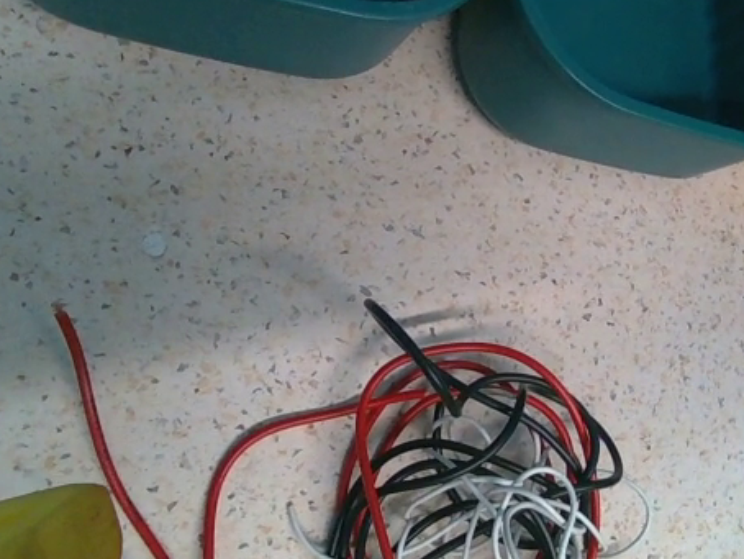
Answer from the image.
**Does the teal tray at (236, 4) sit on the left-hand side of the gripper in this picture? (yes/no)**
yes

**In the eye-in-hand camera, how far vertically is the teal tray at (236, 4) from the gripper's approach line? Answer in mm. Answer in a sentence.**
In the gripper frame, the vertical correction needed to align with the teal tray at (236, 4) is 63 mm up.

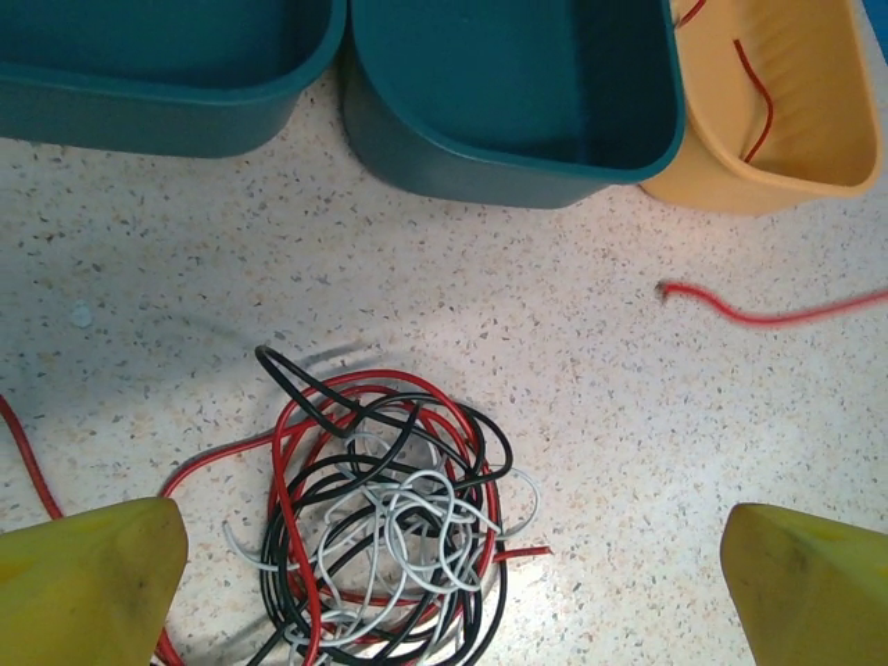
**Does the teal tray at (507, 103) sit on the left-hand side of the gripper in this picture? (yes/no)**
no

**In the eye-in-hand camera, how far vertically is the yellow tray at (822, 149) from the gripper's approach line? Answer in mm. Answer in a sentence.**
In the gripper frame, the vertical correction needed to align with the yellow tray at (822, 149) is 21 mm up.

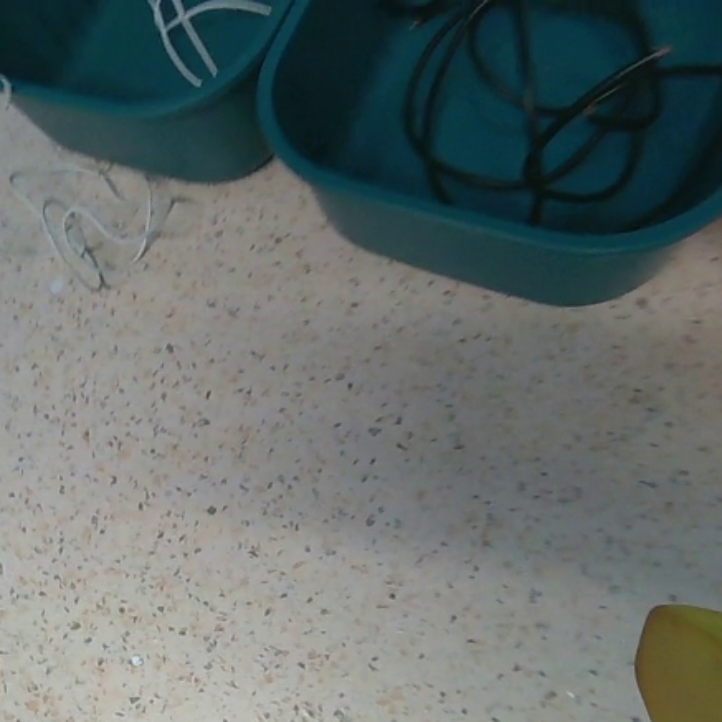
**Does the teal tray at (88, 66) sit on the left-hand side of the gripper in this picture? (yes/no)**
yes

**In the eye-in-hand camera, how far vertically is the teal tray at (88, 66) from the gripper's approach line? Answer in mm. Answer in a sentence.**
In the gripper frame, the vertical correction needed to align with the teal tray at (88, 66) is 82 mm up.

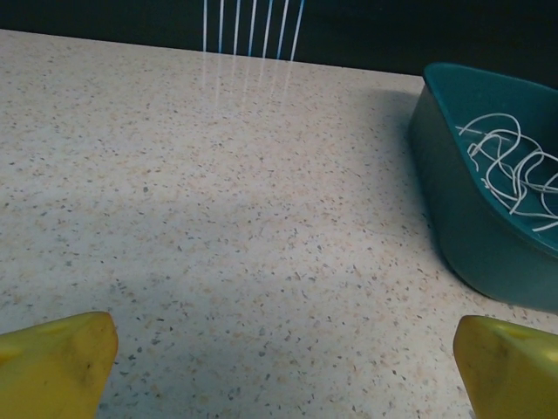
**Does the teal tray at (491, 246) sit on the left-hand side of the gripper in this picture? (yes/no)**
no

